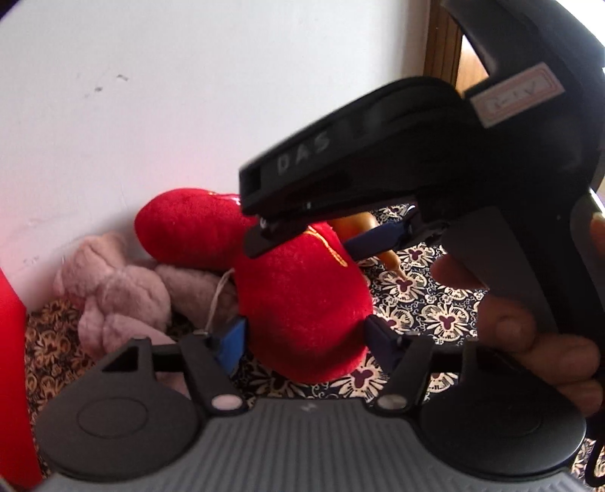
For my depth test, please say which of the surface at x=199, y=356 and the pink plush near x=114, y=299 is the farther object. Tell me briefly. If it isn't there, say skip.
Farther: the pink plush near x=114, y=299
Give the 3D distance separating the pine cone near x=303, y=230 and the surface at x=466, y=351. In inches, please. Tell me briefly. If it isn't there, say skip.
skip
